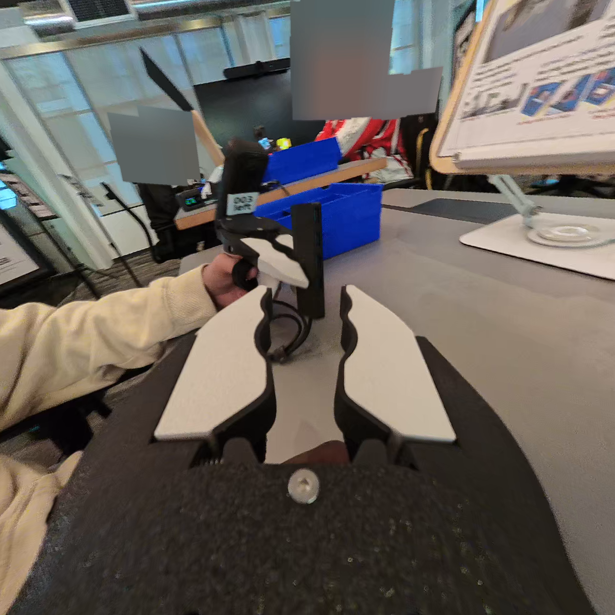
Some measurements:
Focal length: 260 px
1. Which has the larger distance to the camera, point (235, 207) or point (578, 410)?
point (235, 207)
2. how far apart point (587, 169) and point (251, 39)
In inches, please.
212.9
3. Is point (512, 171) nearer than 6 inches to the camera or not?
nope
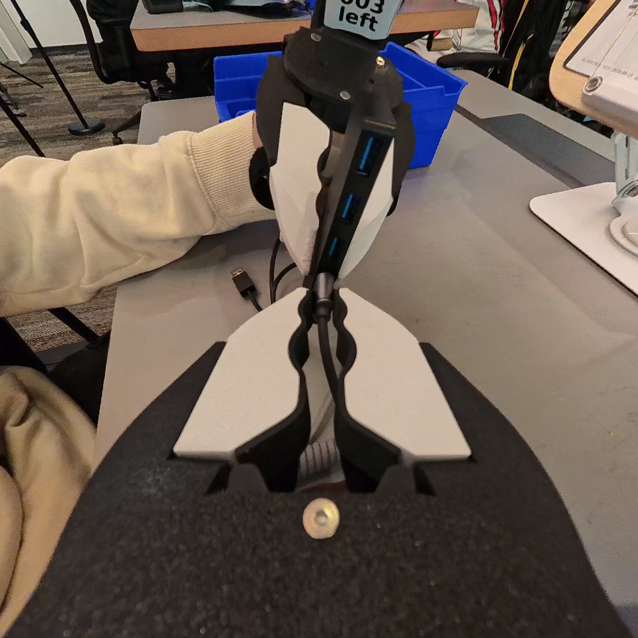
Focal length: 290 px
4. Which has the larger distance to the camera, point (124, 442) or point (585, 3)?
point (585, 3)
5. how far apart point (124, 442) and point (25, 385)
In inches, please.
16.0
6. Is point (166, 325) nearer than 21 inches to the camera or not?
yep
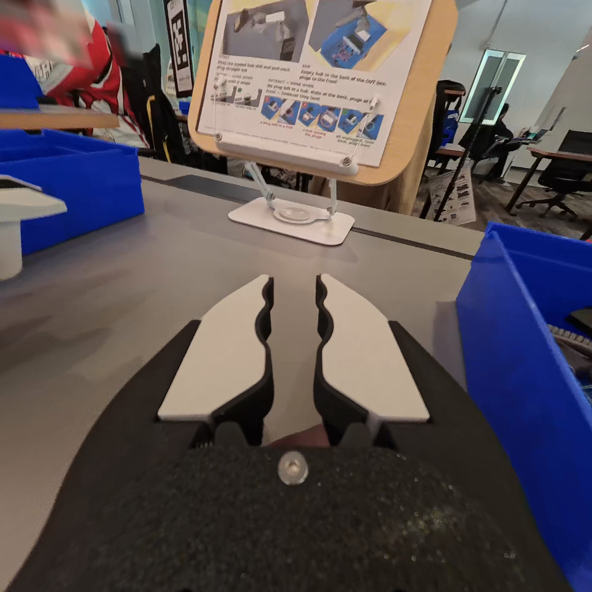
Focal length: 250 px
7. Which has the larger distance to the camera, point (443, 31) or point (66, 365)?
point (443, 31)
8. how far apart point (333, 200) and point (357, 202)
In inches, please.
54.0
9. Is point (430, 196) nearer than 130 inches to the camera or not?
yep
